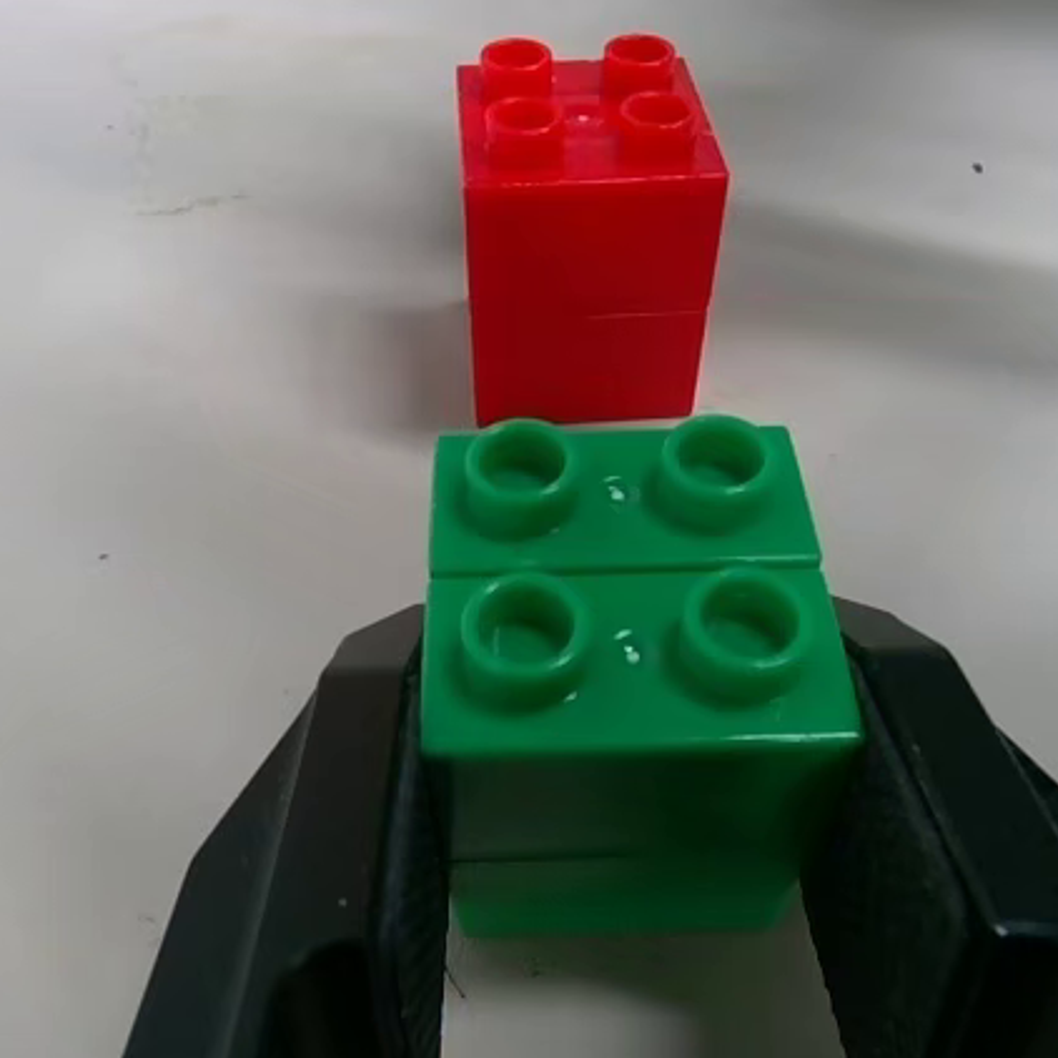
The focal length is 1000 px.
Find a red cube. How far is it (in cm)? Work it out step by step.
Location: (590, 219)
Endpoints: (464, 235), (722, 222)
Size in pixels = sqrt((722 - 464)^2 + (235 - 222)^2) = 258 px
Actual size ≈ 3.0 cm
Distance from the camera = focal length * actual size / size in pixels = 1000 * 3.0 / 258 = 11.6 cm
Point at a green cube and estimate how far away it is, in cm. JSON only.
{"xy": [633, 658], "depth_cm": 7.5}
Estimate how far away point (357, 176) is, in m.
0.174
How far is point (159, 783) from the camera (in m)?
0.098
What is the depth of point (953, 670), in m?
0.076
